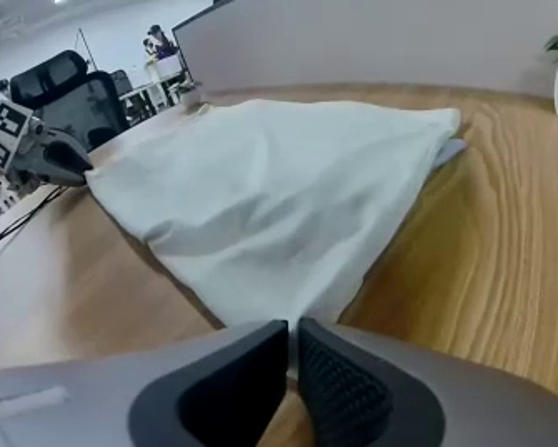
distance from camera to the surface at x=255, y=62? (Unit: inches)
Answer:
22.8 in
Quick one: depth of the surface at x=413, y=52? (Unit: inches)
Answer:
13.3 in
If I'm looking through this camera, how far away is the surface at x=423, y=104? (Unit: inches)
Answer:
11.9 in
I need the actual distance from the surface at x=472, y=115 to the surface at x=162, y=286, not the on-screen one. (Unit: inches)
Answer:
14.8 in
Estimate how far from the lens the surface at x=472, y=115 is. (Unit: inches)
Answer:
9.7 in
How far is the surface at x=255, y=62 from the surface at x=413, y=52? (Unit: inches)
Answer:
15.8 in
